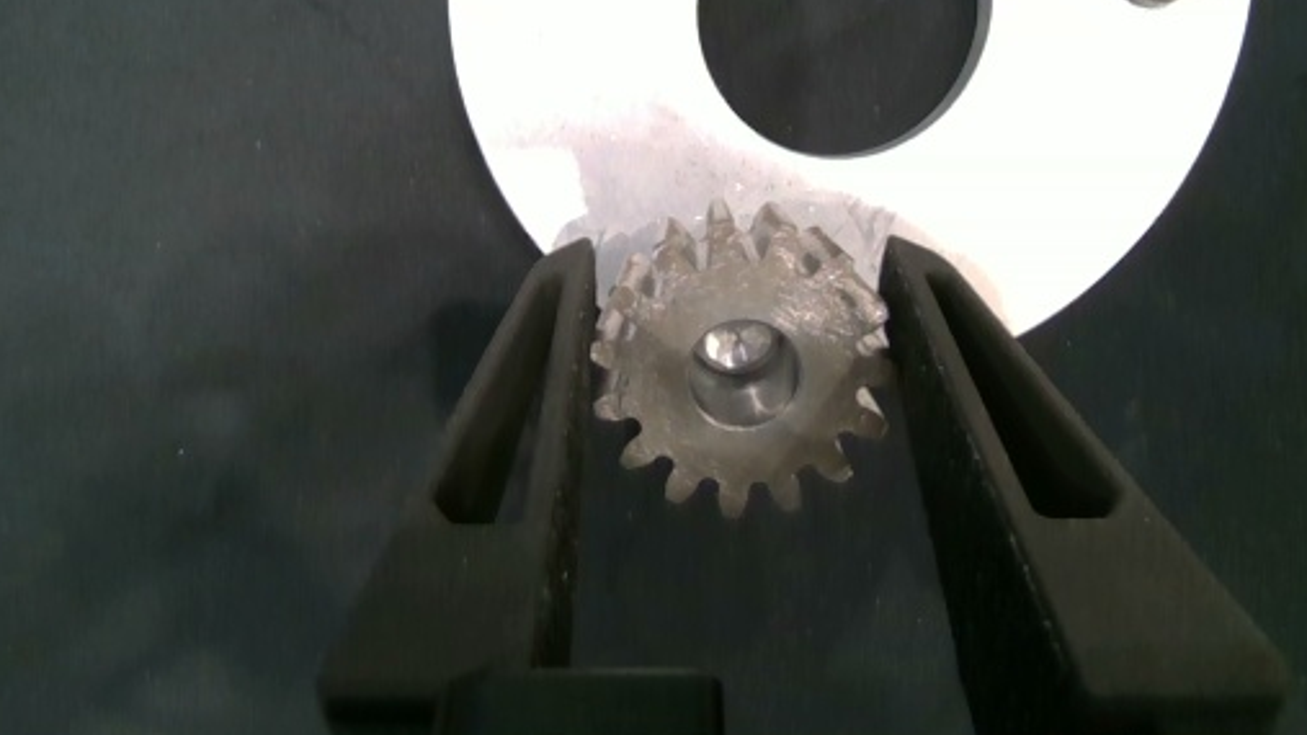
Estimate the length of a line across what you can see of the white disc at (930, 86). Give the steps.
Actual span ≈ 13.4 cm
Edges: (462, 86), (1225, 86)
Apparent span = 1225 - 462 = 763 px
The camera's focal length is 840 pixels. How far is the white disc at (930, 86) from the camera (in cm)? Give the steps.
Depth = focal length * actual span / apparent span = 840 * 13.4 / 763 = 14.8 cm
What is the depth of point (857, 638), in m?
0.187
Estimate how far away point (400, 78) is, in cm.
15.7
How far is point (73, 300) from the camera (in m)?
0.173
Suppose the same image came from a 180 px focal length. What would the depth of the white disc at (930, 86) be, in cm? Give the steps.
Depth = focal length * actual span / apparent span = 180 * 13.4 / 763 = 3.2 cm
